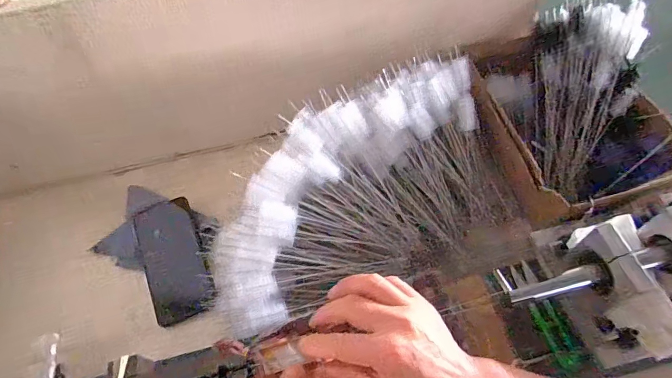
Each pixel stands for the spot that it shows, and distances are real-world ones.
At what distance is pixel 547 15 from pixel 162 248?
628 millimetres

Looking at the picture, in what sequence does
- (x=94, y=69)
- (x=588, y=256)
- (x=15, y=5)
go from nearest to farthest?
1. (x=588, y=256)
2. (x=15, y=5)
3. (x=94, y=69)

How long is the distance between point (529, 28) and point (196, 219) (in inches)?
21.60

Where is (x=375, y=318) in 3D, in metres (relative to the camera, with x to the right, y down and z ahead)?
(0.030, 0.097, 0.304)

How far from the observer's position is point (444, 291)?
0.459 metres

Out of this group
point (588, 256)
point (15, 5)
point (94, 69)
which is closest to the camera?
point (588, 256)

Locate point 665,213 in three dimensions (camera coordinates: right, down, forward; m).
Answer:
(0.290, 0.022, 0.357)

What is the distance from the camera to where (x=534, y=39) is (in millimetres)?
583

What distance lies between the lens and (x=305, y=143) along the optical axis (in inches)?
17.08

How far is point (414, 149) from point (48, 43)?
44.1 cm

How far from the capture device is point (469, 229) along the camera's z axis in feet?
1.733

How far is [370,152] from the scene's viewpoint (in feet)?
1.571

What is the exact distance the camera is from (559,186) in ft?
1.795

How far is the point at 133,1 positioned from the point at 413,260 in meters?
0.436

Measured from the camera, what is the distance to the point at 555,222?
1.561 feet

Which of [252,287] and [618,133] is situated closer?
[252,287]

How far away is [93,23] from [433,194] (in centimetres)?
44.6

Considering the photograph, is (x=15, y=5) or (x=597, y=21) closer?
(x=15, y=5)

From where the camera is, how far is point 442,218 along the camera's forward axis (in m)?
0.520

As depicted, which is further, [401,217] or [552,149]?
[552,149]

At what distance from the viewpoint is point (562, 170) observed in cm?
54.5

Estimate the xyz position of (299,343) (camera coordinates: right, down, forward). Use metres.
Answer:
(-0.029, 0.124, 0.325)

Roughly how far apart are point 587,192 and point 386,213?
10.44 inches
